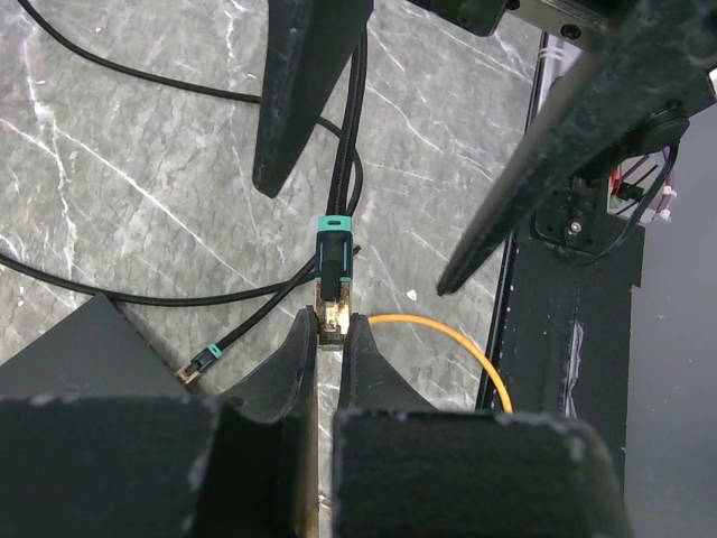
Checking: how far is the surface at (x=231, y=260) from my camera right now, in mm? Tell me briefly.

Somewhere near 363 mm.

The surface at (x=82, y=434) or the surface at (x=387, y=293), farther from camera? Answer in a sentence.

The surface at (x=387, y=293) is deeper.

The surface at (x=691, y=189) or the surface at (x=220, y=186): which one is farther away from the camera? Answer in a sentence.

The surface at (x=691, y=189) lies farther out.

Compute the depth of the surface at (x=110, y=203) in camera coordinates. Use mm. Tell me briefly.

Around 365 mm.

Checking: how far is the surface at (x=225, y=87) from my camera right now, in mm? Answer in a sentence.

That's 418 mm.

